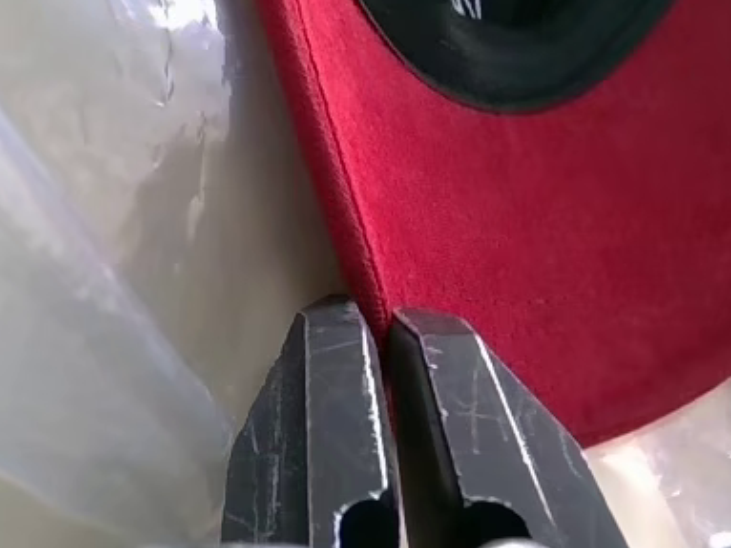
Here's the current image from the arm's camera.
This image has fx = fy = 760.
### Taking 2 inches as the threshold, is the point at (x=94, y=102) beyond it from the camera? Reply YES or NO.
YES

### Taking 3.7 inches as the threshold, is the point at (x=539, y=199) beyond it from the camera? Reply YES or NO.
YES

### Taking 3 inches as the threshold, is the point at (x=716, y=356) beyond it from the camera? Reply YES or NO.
YES

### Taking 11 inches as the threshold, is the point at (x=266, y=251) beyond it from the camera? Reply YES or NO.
NO

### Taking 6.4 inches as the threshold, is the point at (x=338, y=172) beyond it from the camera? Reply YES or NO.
NO

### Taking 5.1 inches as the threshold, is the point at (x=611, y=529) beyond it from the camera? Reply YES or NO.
NO

